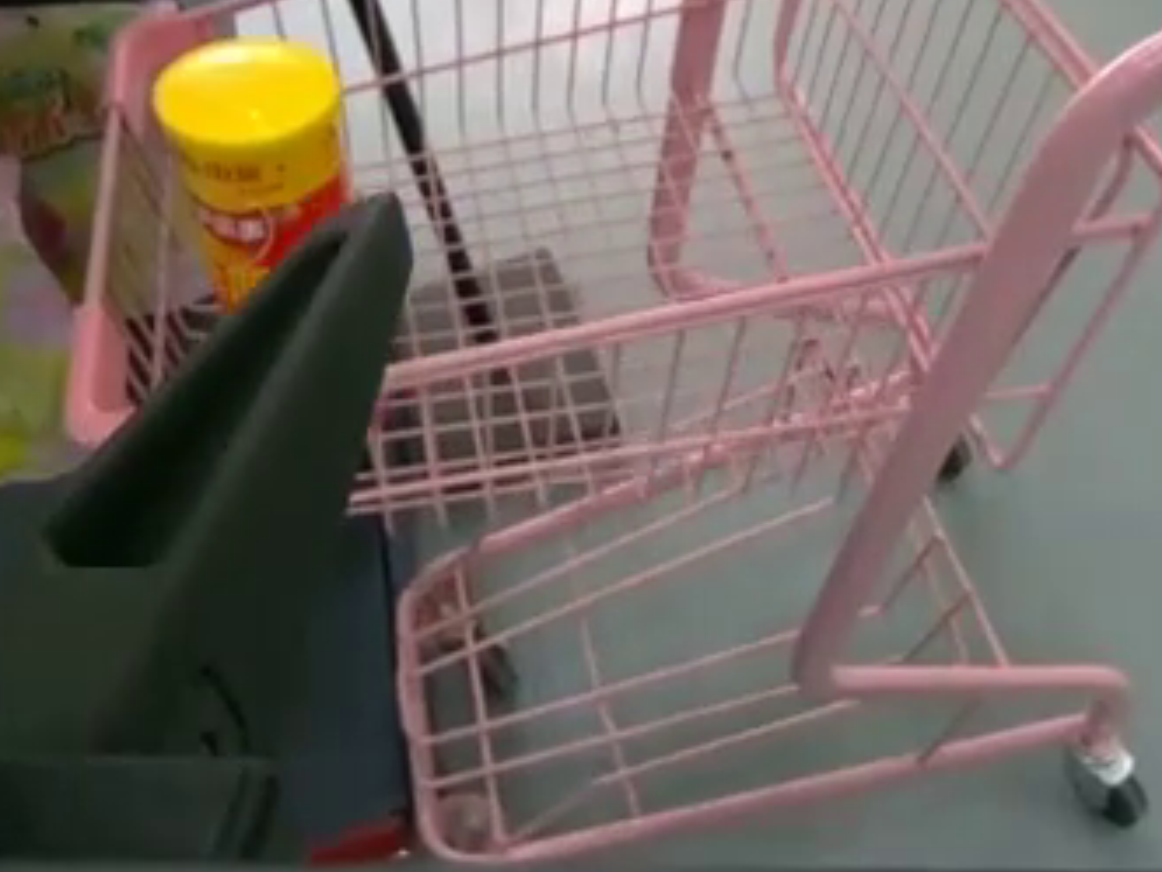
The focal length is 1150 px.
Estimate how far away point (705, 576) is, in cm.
117.2
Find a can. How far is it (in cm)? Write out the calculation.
Position in the image: (243, 162)
Opposite edges: (182, 189), (341, 135)
Span in pixels = √((341 - 182)² + (189 - 135)²) = 168 px
True span ≈ 6.3 cm
Distance from the camera = focal length · true span / span in pixels = 1150 · 6.3 / 168 = 43.1 cm
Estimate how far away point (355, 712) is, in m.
0.98
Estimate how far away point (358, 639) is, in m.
1.01
